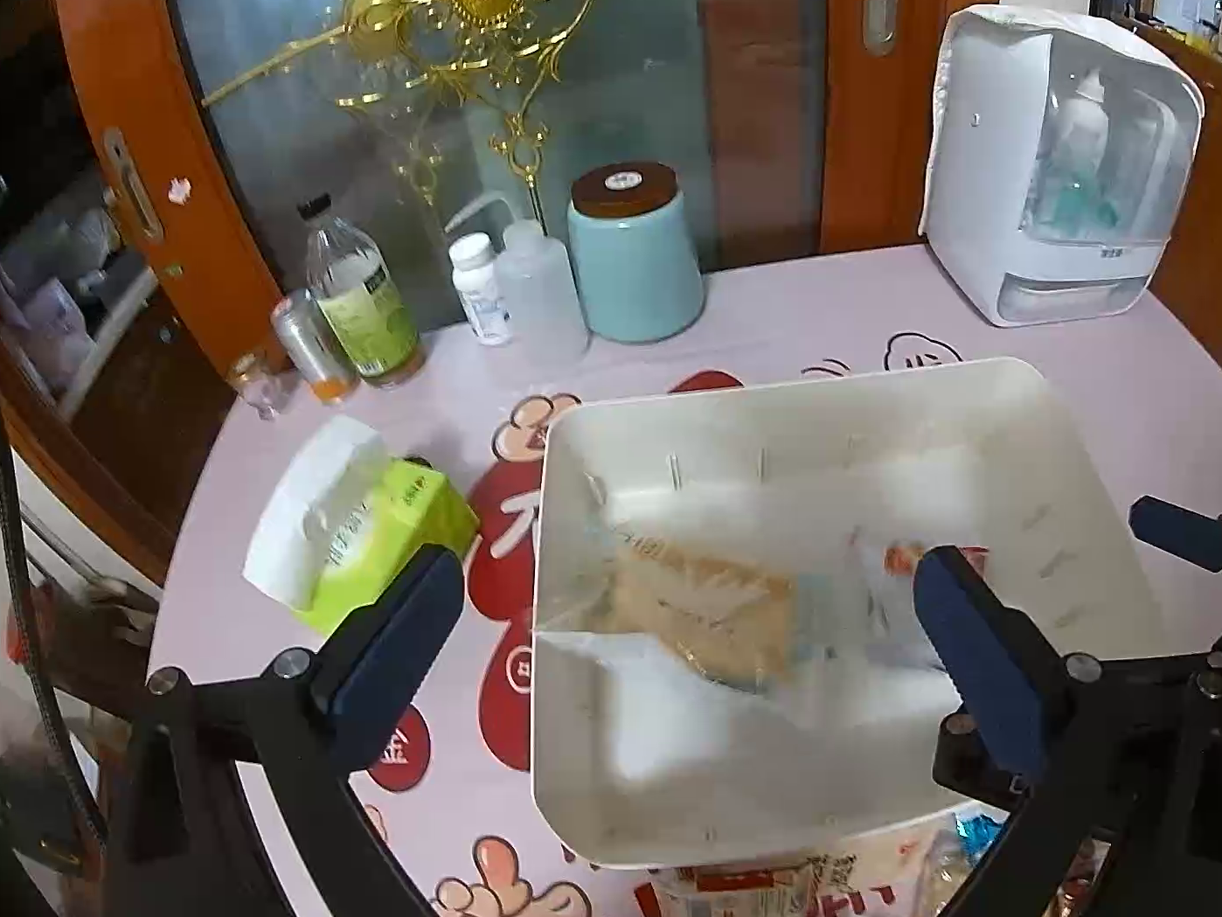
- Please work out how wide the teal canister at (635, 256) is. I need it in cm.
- Just about 10.3 centimeters.
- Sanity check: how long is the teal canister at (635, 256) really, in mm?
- around 160 millimeters
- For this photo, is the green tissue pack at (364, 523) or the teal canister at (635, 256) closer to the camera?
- The green tissue pack is nearer.
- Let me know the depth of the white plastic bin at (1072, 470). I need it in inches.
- Estimated at 10.5 inches.
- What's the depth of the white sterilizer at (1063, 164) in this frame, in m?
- Looks like 0.347 meters.
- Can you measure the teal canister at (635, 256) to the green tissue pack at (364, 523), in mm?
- roughly 278 millimeters
